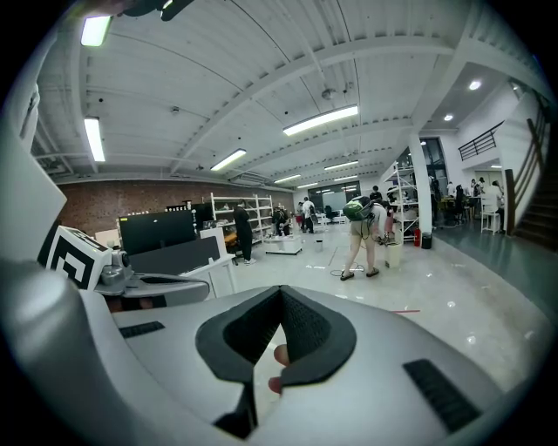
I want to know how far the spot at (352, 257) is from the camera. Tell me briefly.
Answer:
The camera sees the spot at (352, 257) at a depth of 5.7 ft.
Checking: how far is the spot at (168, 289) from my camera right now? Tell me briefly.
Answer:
The spot at (168, 289) lies at roughly 0.3 ft from the camera.
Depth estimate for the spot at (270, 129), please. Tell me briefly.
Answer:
The spot at (270, 129) has a depth from the camera of 7.9 ft.
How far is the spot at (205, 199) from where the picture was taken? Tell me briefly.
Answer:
From the lens, the spot at (205, 199) is about 12.8 ft away.
